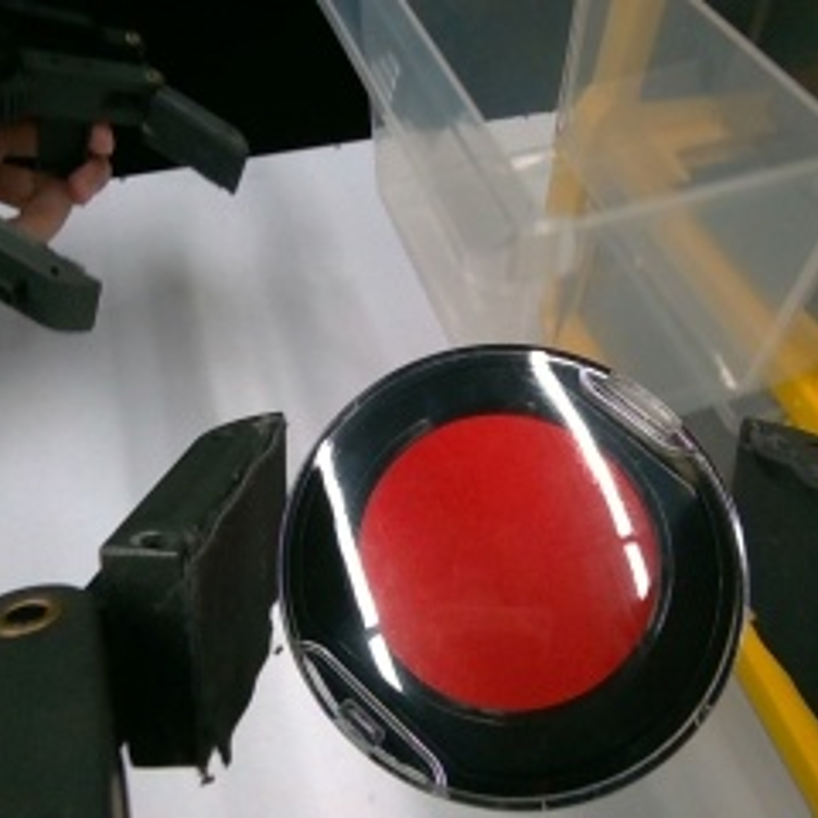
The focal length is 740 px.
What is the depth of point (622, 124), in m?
0.213
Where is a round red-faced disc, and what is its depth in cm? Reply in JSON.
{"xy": [509, 540], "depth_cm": 8.3}
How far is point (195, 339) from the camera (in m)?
0.354
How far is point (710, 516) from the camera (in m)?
0.083
